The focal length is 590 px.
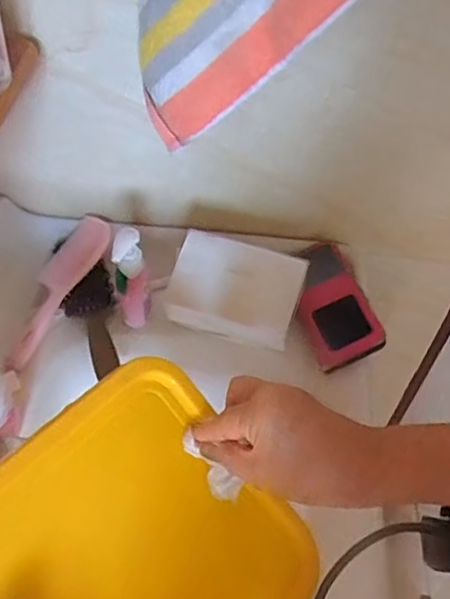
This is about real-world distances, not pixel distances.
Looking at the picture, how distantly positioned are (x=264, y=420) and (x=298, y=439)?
0.025 meters

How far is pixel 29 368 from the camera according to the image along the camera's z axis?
0.660 m

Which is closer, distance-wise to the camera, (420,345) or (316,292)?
(316,292)

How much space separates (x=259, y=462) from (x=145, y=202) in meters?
0.443

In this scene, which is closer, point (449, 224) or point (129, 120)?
point (129, 120)

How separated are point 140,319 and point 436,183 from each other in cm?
38.1

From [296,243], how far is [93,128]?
11.28 inches

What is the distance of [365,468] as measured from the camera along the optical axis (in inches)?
14.60

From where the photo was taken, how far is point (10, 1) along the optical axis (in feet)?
1.864

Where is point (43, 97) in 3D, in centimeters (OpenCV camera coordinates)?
(-19.7, -22.0, 64.3)

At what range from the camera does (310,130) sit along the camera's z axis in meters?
0.636

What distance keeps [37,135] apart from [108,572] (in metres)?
0.491

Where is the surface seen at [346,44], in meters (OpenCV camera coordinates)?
(0.116, -0.243, 0.553)

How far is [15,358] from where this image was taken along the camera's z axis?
0.659 metres

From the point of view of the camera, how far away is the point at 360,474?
37.0 cm

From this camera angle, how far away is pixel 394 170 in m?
0.673

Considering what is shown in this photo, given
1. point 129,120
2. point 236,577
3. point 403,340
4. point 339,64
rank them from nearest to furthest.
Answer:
point 236,577 < point 339,64 < point 129,120 < point 403,340

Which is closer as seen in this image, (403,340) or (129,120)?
(129,120)

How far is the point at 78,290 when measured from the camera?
28.19 inches

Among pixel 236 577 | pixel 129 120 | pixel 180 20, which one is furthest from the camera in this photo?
pixel 129 120

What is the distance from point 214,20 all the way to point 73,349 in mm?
397

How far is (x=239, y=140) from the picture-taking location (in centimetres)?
65.4

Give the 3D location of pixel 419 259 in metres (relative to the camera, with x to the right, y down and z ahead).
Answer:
(0.260, -0.053, 0.776)
